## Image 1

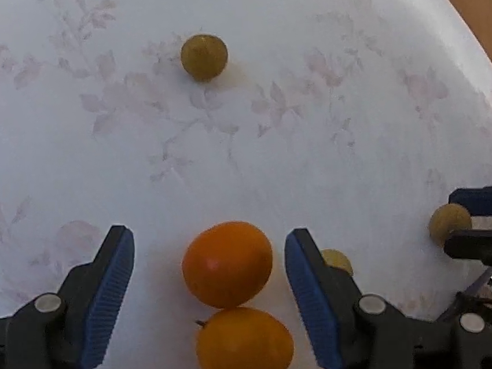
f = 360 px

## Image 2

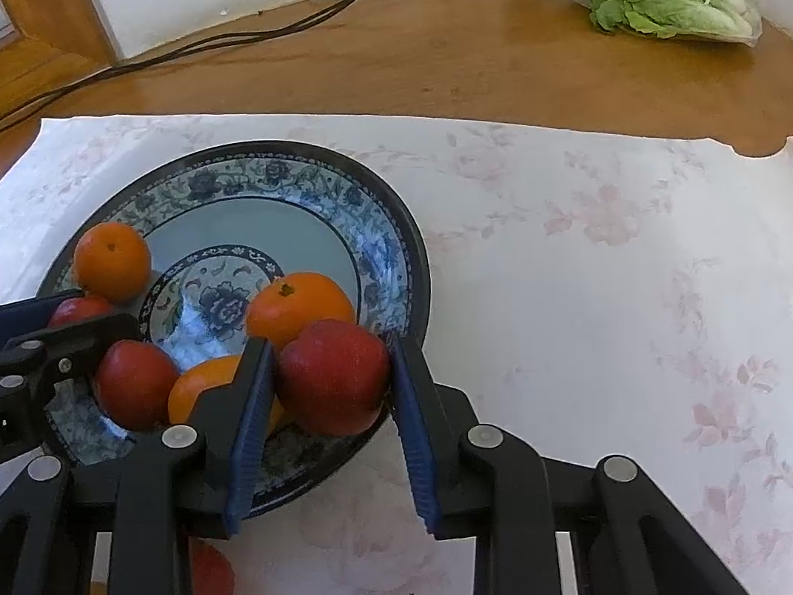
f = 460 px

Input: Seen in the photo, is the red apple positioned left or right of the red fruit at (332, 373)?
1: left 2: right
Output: 1
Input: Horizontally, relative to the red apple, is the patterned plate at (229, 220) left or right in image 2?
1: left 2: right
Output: 2
